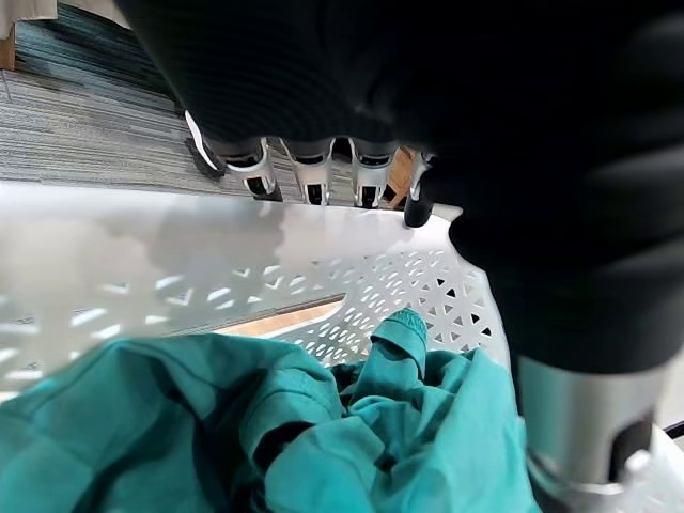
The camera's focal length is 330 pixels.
depth reading for the spot at pixel column 230, row 283 ... 0.119 metres
camera-to-spot at pixel column 138, row 451 distance ... 0.097 metres
more distant of the spot at pixel column 498, row 457 / the spot at pixel column 63, row 234 ... the spot at pixel column 498, row 457
